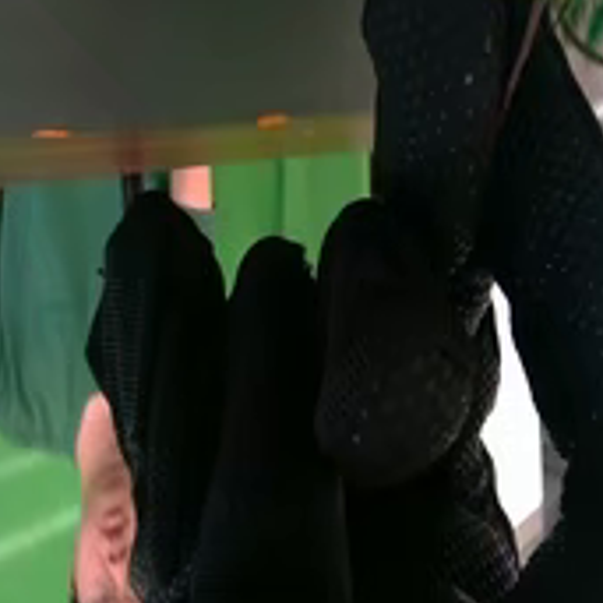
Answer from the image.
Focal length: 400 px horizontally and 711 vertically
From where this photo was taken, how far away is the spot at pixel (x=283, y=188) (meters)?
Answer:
approximately 1.171 m
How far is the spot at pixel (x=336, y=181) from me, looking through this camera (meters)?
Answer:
approximately 1.241 m
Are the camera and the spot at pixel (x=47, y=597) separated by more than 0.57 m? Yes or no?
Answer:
yes
